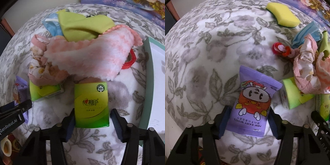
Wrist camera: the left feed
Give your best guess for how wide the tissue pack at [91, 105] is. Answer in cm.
4.5 centimeters.
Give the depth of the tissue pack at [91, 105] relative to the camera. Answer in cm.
10.2 centimeters.
